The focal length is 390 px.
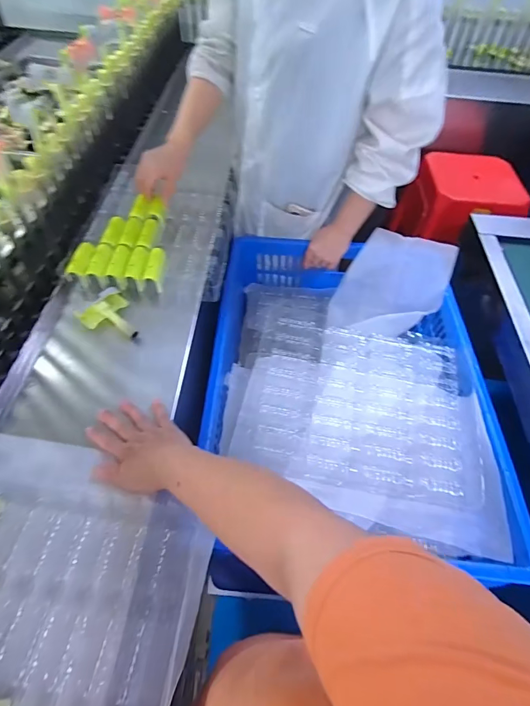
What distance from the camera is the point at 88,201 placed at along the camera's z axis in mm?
819

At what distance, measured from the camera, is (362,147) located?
72.0 centimetres

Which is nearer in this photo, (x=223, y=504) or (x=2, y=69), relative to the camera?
(x=223, y=504)

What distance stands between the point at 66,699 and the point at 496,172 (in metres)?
1.574

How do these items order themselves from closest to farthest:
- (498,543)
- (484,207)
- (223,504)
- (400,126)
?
(223,504)
(498,543)
(400,126)
(484,207)

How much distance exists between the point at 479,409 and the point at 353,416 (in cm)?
20.5

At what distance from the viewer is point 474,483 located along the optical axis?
0.581 metres

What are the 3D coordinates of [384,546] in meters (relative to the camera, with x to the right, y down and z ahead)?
(0.083, 0.134, 0.275)

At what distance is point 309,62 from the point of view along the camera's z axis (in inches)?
25.05

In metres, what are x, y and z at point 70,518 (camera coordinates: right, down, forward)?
(-0.215, 0.184, 0.448)

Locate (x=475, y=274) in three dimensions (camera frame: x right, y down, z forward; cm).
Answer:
(55.7, -20.8, 101.1)

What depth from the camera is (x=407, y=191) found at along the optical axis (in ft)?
4.543

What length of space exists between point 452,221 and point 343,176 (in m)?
0.613

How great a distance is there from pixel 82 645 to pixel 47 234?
59.5 cm

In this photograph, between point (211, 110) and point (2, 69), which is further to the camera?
point (2, 69)

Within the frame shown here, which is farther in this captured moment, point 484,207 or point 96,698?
point 484,207

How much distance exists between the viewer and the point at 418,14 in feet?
1.783

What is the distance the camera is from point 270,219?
86.0 centimetres

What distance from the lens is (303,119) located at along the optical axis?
0.699 metres

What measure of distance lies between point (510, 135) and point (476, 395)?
1442mm

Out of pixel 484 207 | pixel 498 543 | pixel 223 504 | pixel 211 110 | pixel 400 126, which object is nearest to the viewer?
pixel 223 504

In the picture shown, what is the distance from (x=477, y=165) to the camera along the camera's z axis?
1254mm

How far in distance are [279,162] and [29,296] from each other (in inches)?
20.43
